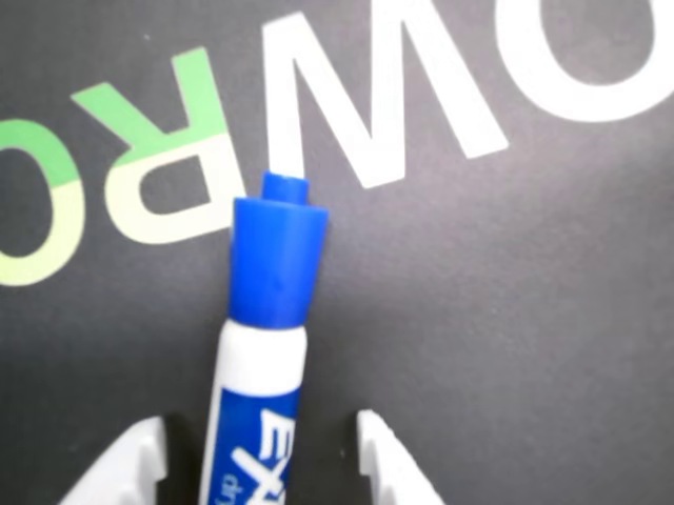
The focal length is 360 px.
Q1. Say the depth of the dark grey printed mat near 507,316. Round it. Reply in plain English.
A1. Depth: 8 centimetres.

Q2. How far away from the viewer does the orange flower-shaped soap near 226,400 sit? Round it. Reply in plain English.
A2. I'd need a view that shows the orange flower-shaped soap, and this one doesn't.

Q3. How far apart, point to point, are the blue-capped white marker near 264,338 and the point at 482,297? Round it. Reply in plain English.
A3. Roughly 4 centimetres.

